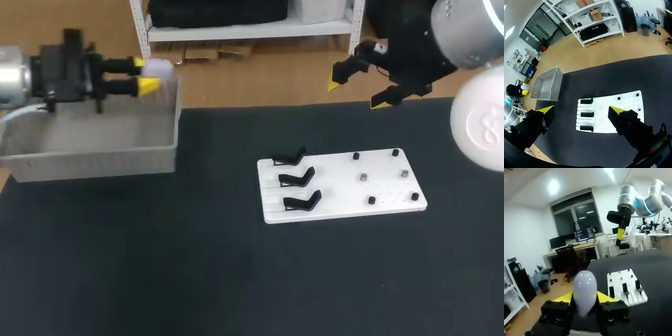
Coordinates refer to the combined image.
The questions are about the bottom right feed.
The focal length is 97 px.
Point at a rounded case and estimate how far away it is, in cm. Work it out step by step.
Position in the image: (585, 290)
Endpoints: (572, 294), (596, 294)
Size in the image = 596 - 572 = 24 px
True size ~ 2.4 cm
Distance from the camera = focal length * true size / size in the image = 97 * 2.4 / 24 = 9.7 cm
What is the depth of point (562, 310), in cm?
7.0
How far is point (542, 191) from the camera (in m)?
2.026
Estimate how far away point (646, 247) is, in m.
2.115
